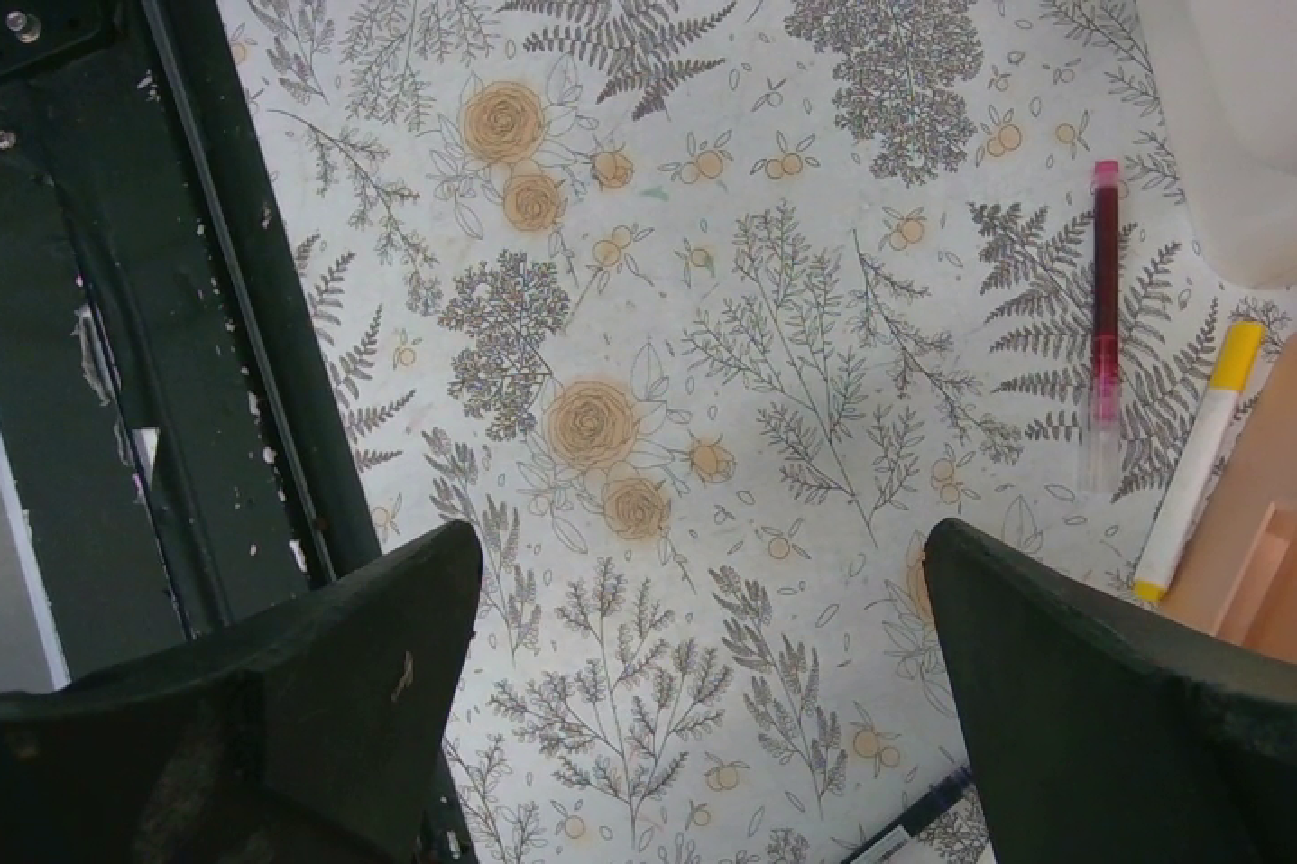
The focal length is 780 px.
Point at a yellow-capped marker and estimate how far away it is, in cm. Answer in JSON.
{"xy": [1241, 341], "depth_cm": 31.9}
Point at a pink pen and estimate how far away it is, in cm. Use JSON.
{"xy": [1104, 437], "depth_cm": 32.6}
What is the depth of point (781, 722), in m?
0.329
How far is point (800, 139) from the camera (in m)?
0.348
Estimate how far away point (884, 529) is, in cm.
33.2
